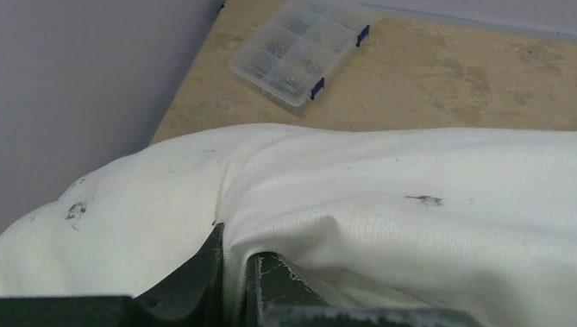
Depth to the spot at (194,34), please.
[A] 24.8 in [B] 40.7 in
[A] 24.8 in
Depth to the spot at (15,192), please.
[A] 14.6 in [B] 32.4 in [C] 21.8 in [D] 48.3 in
[A] 14.6 in
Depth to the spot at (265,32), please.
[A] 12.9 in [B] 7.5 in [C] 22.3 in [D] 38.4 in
[C] 22.3 in
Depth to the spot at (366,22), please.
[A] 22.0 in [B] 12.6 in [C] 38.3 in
[A] 22.0 in
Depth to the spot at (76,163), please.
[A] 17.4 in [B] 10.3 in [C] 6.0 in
[A] 17.4 in
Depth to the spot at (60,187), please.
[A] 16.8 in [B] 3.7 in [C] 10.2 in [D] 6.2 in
[A] 16.8 in
